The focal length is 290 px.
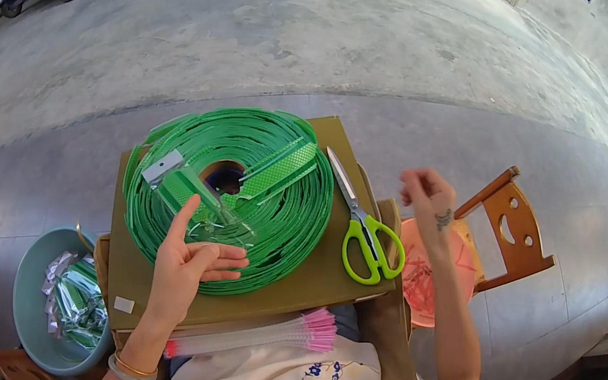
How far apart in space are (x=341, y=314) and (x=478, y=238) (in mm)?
922

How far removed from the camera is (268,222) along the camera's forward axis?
15.59 inches

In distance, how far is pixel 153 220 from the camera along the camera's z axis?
0.383 m

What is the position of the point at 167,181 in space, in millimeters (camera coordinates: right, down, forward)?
(-196, -16, 391)

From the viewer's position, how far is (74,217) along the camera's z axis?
96.7 cm

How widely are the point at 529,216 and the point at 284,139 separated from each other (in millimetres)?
547

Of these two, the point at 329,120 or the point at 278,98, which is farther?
the point at 278,98

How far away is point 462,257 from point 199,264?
0.602 metres

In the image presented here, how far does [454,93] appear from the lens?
4.692 feet

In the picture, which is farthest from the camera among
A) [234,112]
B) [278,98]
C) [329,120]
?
[278,98]

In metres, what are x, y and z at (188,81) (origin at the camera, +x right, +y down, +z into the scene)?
(-0.558, -0.552, 1.293)

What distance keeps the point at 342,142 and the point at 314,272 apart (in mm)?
248

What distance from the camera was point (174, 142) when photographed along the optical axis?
1.497 ft

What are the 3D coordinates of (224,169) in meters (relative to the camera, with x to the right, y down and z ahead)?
(-0.122, -0.033, 0.442)

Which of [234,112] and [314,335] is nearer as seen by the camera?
[314,335]

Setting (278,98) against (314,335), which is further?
(278,98)

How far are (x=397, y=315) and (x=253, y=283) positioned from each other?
25.2 centimetres

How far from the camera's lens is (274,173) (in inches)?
16.40

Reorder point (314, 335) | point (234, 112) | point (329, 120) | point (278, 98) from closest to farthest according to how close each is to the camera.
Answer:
point (314, 335) → point (234, 112) → point (329, 120) → point (278, 98)

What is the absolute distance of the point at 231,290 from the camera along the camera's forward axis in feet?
1.144

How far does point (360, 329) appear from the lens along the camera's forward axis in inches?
18.26

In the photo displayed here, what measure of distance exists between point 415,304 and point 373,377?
0.318m

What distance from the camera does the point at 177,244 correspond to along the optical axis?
0.907 ft
